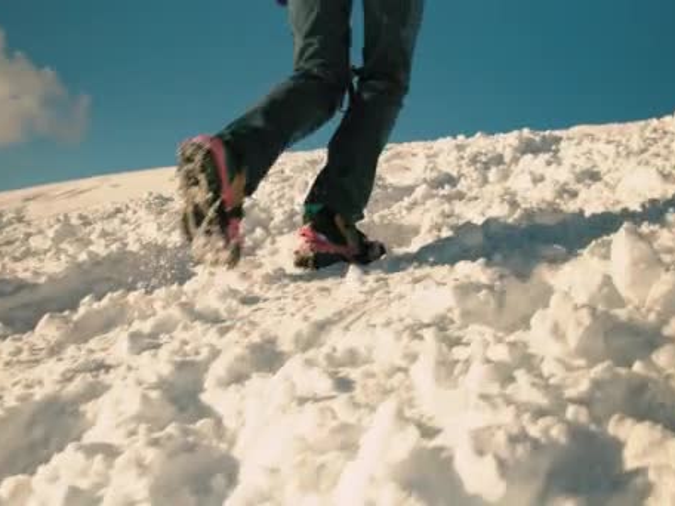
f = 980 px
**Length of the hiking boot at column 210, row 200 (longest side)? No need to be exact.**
The physical length of the hiking boot at column 210, row 200 comes to roughly 0.3 m.

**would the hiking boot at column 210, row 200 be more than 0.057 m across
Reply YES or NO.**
YES.

